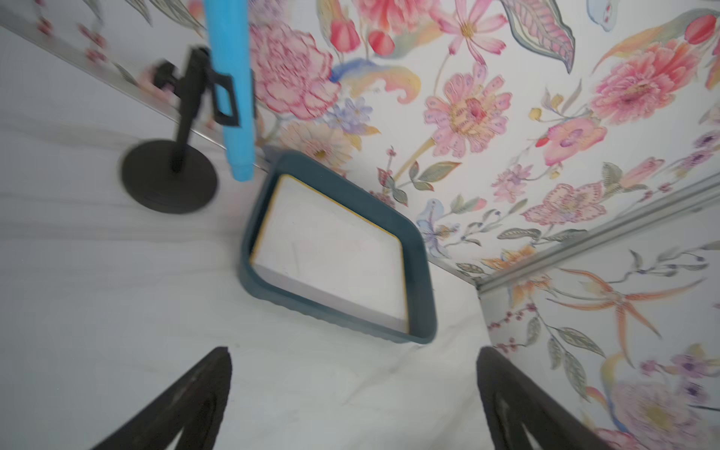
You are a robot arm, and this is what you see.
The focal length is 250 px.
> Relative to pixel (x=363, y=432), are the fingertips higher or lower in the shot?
higher
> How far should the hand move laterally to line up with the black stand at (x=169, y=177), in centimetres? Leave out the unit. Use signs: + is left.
25.9
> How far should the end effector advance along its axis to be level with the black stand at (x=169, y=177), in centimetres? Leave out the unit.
27.3
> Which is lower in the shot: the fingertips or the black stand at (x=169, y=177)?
the fingertips
